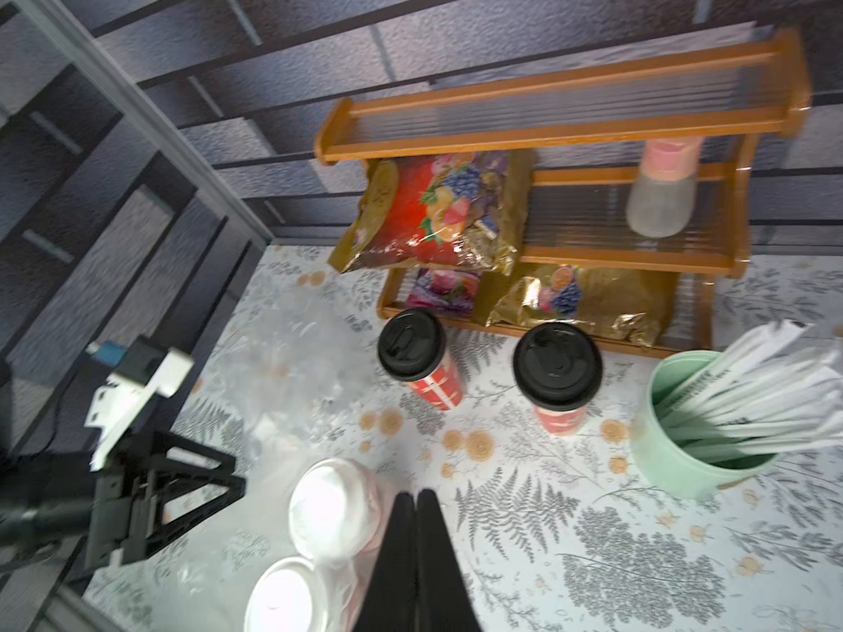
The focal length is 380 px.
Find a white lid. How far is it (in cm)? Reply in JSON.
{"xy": [332, 513], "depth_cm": 37.9}
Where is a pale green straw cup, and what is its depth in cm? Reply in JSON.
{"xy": [688, 478], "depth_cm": 37.0}
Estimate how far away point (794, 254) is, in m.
0.523
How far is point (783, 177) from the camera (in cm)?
47.7
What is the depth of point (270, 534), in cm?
58.0
